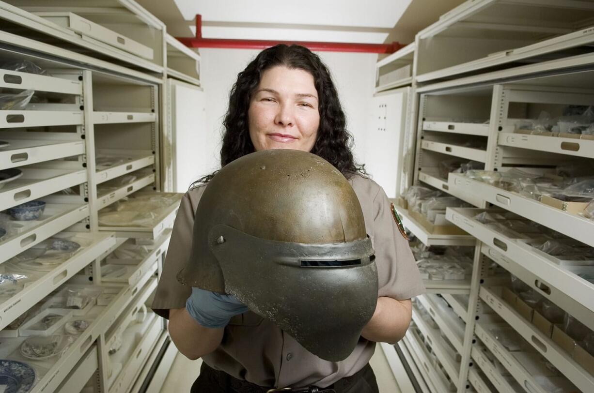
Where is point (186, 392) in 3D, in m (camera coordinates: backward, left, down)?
(-2.35, 0.64, 1.15)

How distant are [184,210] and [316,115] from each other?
432mm

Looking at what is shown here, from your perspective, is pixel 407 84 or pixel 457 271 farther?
pixel 407 84

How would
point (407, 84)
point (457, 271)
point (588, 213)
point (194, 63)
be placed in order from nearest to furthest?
point (588, 213) → point (457, 271) → point (407, 84) → point (194, 63)

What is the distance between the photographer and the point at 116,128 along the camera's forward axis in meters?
2.85

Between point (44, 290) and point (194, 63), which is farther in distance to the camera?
point (194, 63)

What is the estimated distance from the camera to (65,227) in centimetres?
169

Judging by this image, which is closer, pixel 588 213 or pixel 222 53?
pixel 588 213

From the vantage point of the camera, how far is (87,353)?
1.73m

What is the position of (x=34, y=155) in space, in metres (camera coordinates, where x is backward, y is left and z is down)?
(-1.42, 0.92, -0.14)

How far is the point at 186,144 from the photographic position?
3301 mm

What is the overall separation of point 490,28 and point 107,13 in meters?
2.16

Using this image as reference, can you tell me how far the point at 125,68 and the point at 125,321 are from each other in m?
1.35

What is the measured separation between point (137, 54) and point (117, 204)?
2.96 ft

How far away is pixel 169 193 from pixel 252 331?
1898 millimetres

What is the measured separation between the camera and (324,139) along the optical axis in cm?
123

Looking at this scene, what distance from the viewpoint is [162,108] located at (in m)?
2.83

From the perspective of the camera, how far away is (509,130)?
68.9 inches

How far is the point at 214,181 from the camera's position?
73 centimetres

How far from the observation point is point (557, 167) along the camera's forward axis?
184 centimetres

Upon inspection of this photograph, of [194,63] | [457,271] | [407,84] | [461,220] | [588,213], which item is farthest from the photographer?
[194,63]

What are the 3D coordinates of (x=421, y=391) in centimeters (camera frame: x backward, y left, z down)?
(-241, -74, 117)

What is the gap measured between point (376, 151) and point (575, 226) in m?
2.57
